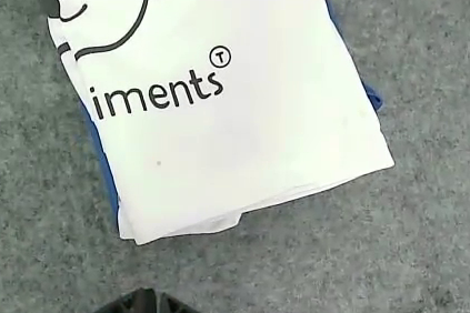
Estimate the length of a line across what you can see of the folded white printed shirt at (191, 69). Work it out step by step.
Actual span ≈ 13.9 cm
Edge pixels: (86, 107), (331, 21)
Span in pixels = √((331 - 86)² + (107 - 21)²) = 260 px
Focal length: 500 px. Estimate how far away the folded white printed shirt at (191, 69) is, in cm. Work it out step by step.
Depth = focal length × actual span / span in pixels = 500 × 13.9 / 260 = 26.7 cm
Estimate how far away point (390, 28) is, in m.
0.324
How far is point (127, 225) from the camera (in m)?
0.265
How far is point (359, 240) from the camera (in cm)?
31.4
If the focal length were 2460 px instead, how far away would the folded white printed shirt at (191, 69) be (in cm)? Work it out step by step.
Depth = focal length × actual span / span in pixels = 2460 × 13.9 / 260 = 131.5 cm
